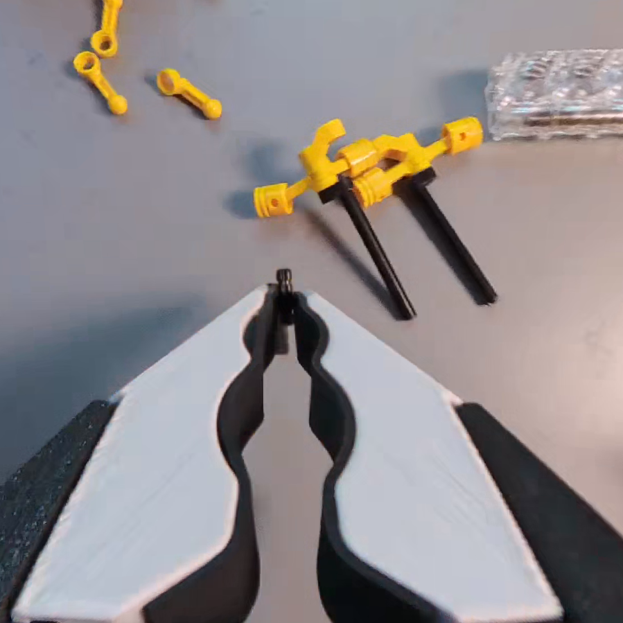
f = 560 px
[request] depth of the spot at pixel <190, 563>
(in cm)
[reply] 6.6 cm
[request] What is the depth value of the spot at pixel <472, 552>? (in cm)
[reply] 7.0 cm
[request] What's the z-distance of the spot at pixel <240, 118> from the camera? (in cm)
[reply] 18.9 cm
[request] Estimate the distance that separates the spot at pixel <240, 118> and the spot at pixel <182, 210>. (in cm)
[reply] 3.6 cm
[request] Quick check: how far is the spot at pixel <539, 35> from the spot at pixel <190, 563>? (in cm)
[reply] 20.6 cm
